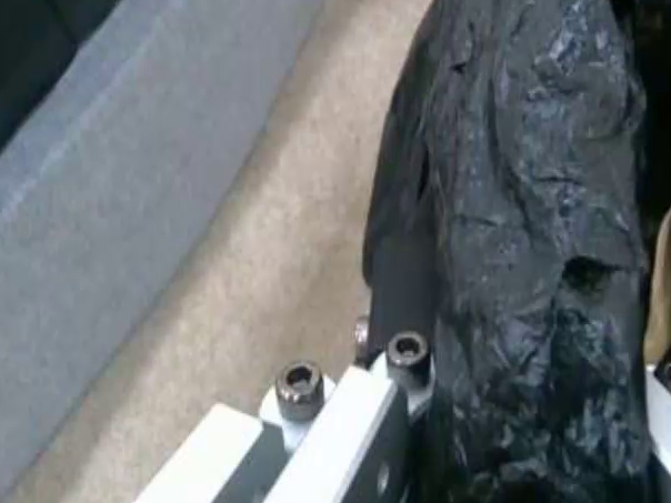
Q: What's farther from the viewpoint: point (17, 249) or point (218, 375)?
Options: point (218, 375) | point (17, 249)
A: point (218, 375)
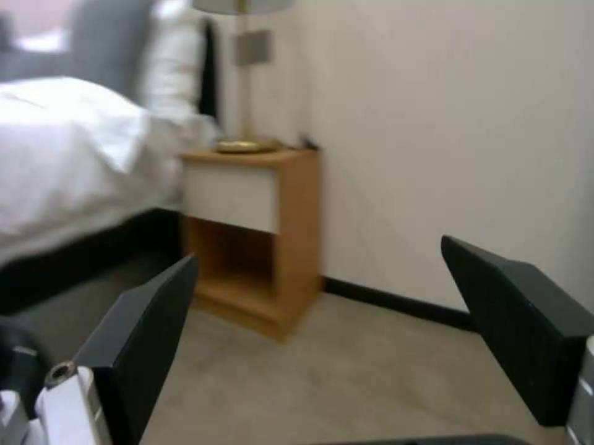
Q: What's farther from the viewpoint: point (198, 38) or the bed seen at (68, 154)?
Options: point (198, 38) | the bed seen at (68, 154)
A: point (198, 38)
